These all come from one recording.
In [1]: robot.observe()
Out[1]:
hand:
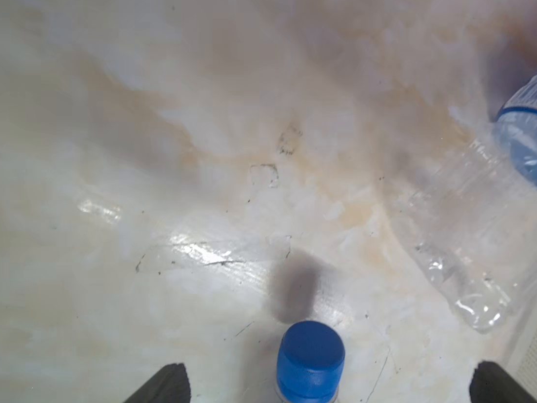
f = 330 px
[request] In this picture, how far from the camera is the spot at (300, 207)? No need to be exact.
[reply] 16 centimetres, roughly.
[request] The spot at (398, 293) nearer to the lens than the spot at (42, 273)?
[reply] no
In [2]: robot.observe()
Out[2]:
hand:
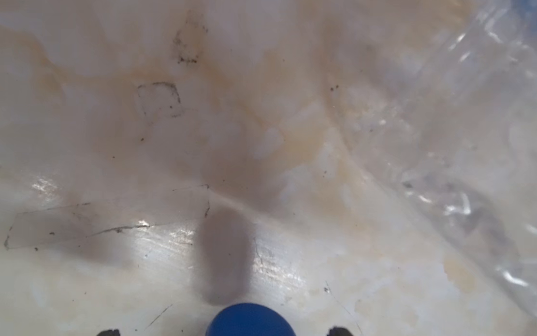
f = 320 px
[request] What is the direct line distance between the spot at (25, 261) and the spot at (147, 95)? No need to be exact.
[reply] 7 centimetres or so.
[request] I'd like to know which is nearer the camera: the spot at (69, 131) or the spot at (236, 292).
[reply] The spot at (69, 131) is nearer.
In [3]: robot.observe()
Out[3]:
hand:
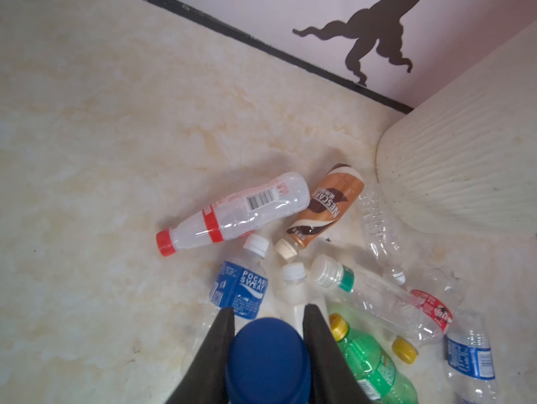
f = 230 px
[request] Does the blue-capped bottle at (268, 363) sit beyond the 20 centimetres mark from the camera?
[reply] no
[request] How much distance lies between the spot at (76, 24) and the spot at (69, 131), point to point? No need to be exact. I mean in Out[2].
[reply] I get 3 centimetres.
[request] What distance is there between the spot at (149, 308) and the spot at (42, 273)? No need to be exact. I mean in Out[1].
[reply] Approximately 4 centimetres.
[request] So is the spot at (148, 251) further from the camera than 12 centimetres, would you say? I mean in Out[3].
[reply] yes
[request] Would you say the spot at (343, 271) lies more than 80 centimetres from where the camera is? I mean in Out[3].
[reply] no
